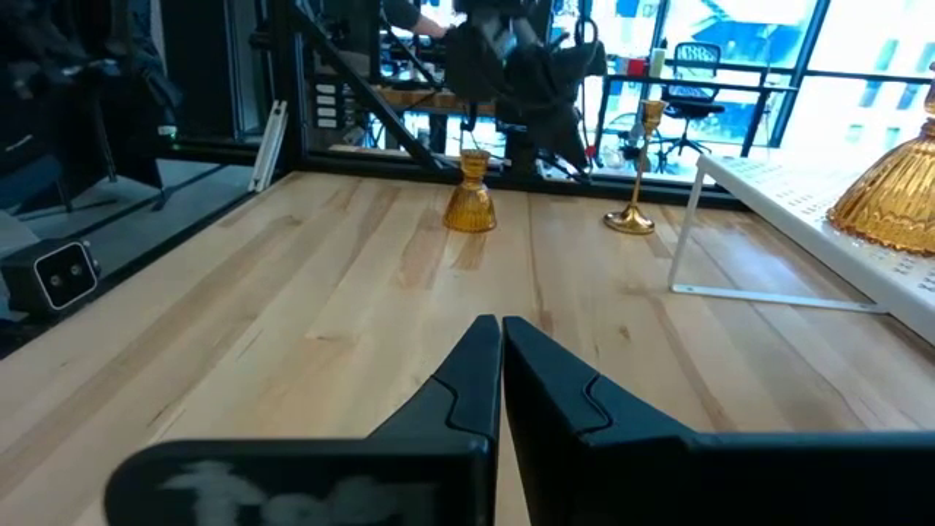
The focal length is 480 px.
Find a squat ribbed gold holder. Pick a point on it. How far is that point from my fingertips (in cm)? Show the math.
Where the fingertips would meet: at (511, 344), depth ≈ 10.9 cm
Squat ribbed gold holder: at (469, 214), depth ≈ 58.3 cm
Forward = object depth - fingertip depth = 58.3 - 10.9 = 47.4 cm
Right of the fingertips ≈ -0.5 cm
Down from the fingertips ≈ -7.8 cm
Total distance = √(forward² + right² + down²) = √(47.4² + (-0.5)² + (-7.8)²) = 48.0 cm
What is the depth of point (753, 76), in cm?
311.7
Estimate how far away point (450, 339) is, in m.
0.381
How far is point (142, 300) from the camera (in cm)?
40.3
